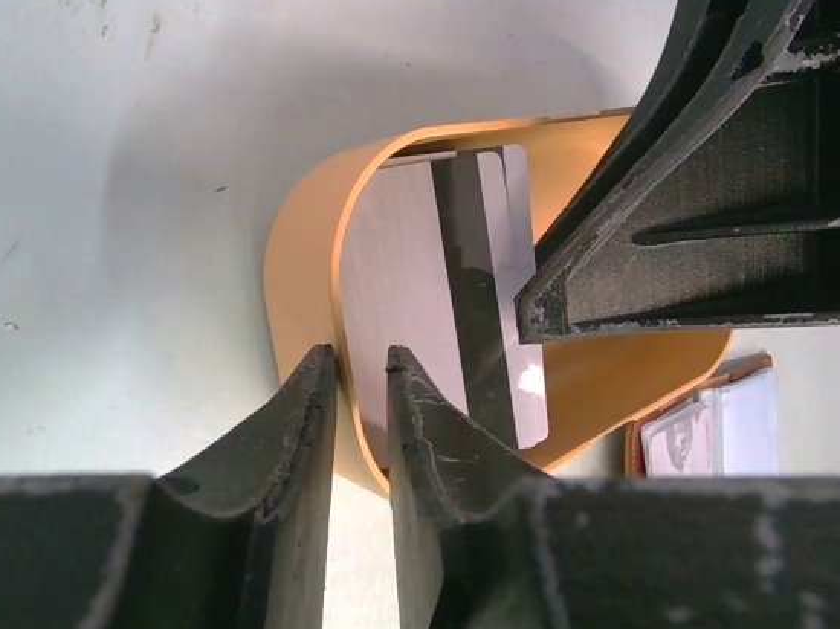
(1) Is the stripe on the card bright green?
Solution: No, it's black or dark grey.
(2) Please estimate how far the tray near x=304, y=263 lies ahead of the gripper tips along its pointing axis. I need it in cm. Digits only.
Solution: 2.1
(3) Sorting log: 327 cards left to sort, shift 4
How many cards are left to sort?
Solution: 327 cards
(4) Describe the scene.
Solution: An orange, rounded container sits on a pale, slightly marked surface with light-coloured cards inside it, one bearing a dark stripe. Black gripper fingers reach in from the bottom and the upper right. Part of a brown-edged item holding pale cards or sheets is visible at the lower right.
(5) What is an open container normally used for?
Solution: It is normally used to hold and organise small items.
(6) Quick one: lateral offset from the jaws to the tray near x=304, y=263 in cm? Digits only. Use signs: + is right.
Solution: -1.3
